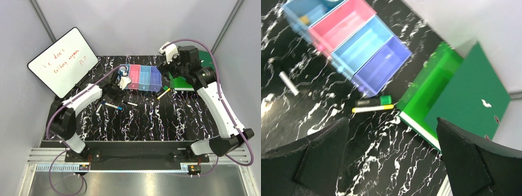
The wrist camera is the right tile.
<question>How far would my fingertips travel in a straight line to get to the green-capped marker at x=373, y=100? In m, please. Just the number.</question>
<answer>0.332</answer>
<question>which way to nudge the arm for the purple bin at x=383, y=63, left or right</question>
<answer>left</answer>
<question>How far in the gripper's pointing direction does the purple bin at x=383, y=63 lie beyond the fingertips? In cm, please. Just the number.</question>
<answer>33.2</answer>
